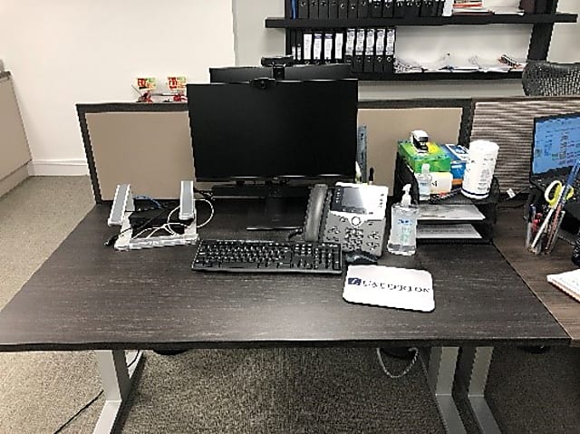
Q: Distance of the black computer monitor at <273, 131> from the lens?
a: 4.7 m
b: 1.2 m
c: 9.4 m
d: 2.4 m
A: d
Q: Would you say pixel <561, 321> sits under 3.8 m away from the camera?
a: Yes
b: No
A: a
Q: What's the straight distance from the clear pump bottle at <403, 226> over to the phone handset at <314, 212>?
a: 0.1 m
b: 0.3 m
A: b
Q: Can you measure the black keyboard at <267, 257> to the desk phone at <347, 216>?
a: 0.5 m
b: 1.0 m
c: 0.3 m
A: c
